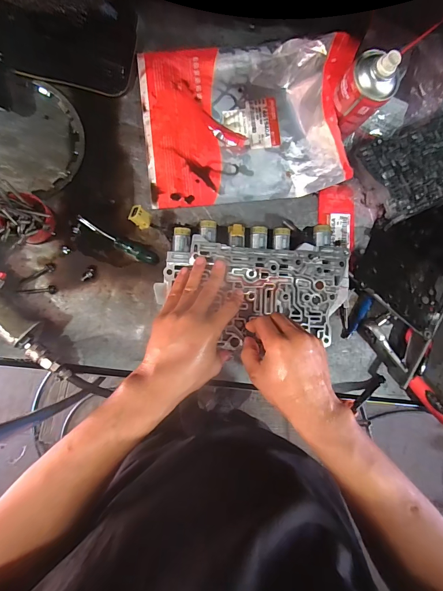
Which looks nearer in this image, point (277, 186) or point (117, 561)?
point (117, 561)

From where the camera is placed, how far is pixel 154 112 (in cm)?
53.4

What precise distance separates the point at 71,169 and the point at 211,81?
277 millimetres

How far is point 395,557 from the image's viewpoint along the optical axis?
0.313 m

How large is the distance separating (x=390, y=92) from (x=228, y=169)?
24.8 cm

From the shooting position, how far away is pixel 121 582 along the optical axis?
0.209 metres

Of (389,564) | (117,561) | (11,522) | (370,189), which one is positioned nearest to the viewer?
(117,561)

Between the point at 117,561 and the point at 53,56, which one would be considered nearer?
the point at 117,561

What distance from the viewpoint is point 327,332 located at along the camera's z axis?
0.453 metres

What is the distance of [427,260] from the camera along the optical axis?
55.6 centimetres

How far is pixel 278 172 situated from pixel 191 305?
0.299 metres

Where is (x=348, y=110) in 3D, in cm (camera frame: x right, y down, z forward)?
(17.1, -25.0, 44.4)

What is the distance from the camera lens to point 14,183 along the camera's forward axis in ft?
1.635

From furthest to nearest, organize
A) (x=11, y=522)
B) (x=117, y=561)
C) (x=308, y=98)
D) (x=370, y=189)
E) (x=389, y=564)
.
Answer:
(x=370, y=189)
(x=308, y=98)
(x=389, y=564)
(x=11, y=522)
(x=117, y=561)

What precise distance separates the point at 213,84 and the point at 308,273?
367 mm

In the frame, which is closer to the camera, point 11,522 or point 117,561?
point 117,561

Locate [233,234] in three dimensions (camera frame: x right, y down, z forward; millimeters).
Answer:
(17, -86, 462)

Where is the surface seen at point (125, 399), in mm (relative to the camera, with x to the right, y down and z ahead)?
(-98, 106, 333)

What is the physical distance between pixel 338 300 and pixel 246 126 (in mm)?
330

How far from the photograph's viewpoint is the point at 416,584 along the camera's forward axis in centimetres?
30.2

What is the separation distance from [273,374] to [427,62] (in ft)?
1.981

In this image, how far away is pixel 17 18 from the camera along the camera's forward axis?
0.493 metres

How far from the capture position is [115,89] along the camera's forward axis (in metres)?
0.546
